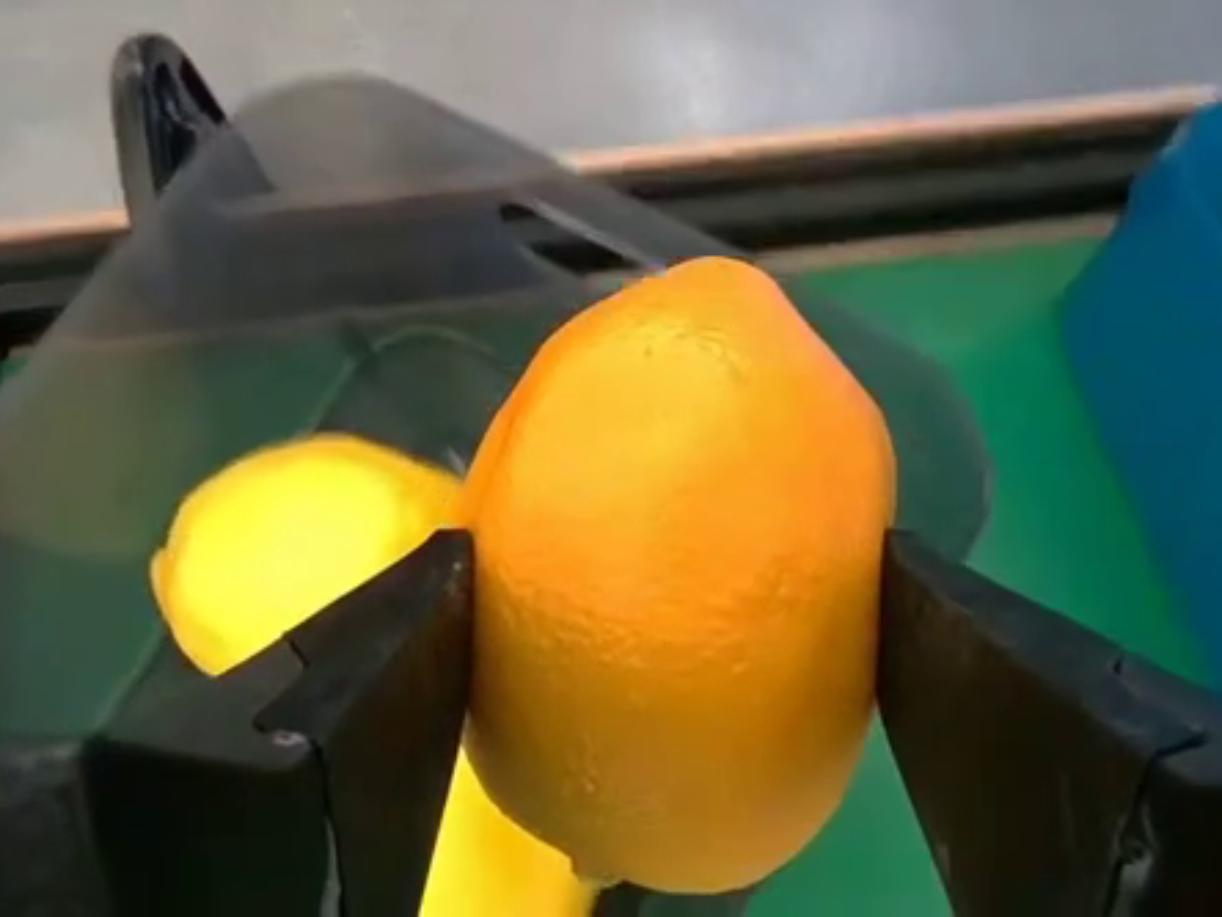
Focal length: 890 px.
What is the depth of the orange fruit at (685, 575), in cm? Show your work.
Physical size ~ 4.4 cm
Endpoints: (477, 575), (876, 575)
Apparent size = 876 - 477 = 399 px
Distance from the camera = focal length * physical size / apparent size = 890 * 4.4 / 399 = 9.8 cm
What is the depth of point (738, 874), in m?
0.102
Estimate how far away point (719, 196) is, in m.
0.233
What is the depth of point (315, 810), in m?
0.060
